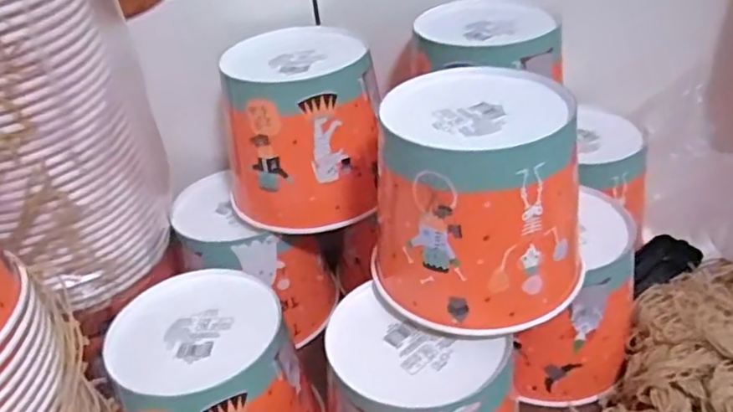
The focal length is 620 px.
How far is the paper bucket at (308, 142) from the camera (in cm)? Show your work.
Edges: (299, 26), (299, 233)
Actual span ~ 19.0 cm
Apparent span = 233 - 26 = 207 px
Distance = focal length * actual span / apparent span = 620 * 19.0 / 207 = 56.9 cm
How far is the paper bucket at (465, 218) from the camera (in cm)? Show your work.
Edges: (476, 67), (476, 335)
Actual span ~ 19.6 cm
Apparent span = 335 - 67 = 268 px
Distance = focal length * actual span / apparent span = 620 * 19.6 / 268 = 45.3 cm
